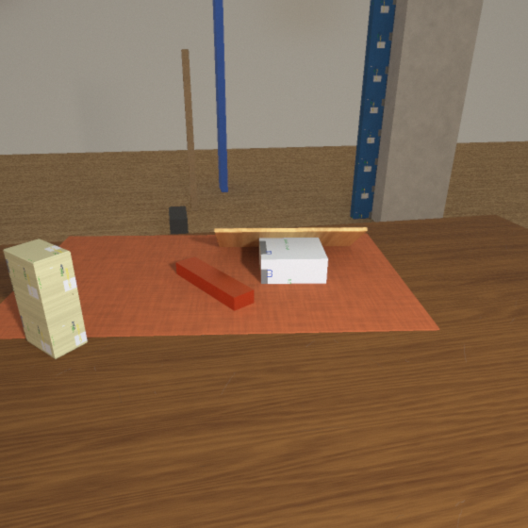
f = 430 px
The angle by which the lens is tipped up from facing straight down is 66°.
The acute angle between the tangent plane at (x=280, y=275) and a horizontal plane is 90°.
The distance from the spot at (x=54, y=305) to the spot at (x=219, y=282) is 16.4 centimeters.
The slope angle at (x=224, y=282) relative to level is 0°.
